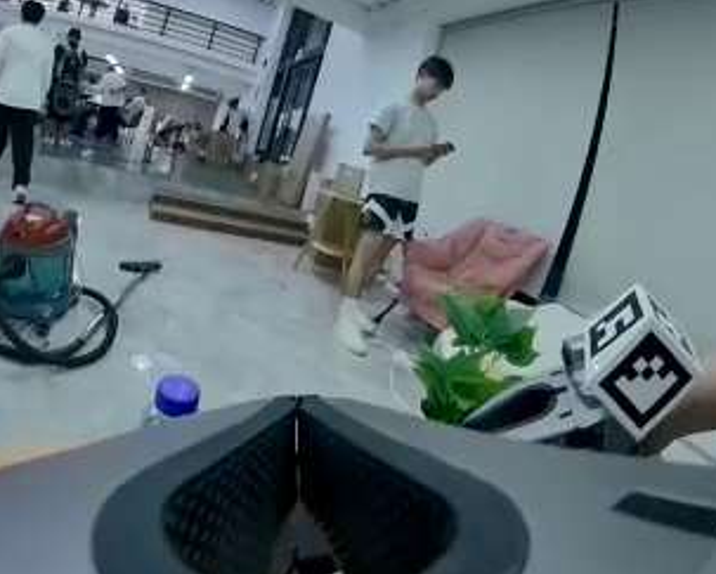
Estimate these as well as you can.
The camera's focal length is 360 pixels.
Point column 492, row 67 has a depth from the camera of 2.52 m.
From the lens, point column 107, row 171 is about 2.90 m away.
In the depth comparison of point column 69, row 270 and point column 369, row 15, the closer one is point column 69, row 270.
